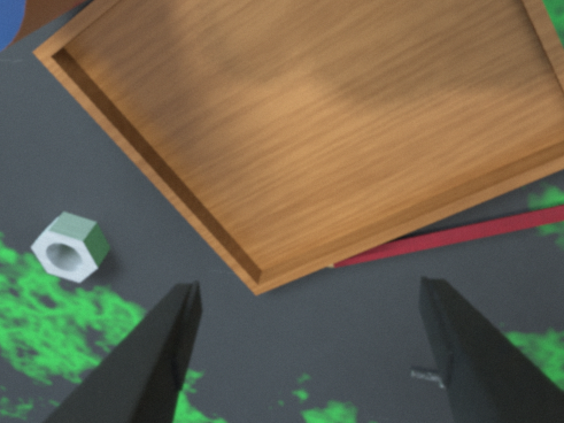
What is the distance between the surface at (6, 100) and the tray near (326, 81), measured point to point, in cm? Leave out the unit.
15.5

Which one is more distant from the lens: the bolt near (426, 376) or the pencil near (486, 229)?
bolt

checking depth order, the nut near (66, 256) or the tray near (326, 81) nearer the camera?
tray

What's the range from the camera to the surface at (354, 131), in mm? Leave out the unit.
238

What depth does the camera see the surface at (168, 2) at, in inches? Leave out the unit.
8.6

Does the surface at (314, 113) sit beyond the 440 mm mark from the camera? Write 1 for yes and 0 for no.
0

